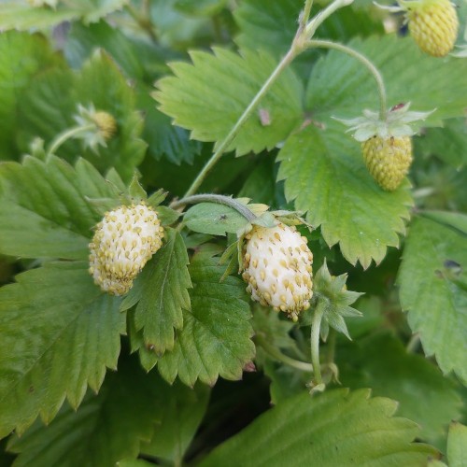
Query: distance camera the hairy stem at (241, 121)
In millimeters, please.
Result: 176 millimeters.
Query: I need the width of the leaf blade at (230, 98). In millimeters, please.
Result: 21 millimeters.
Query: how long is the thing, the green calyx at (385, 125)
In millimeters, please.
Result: 19 millimeters.
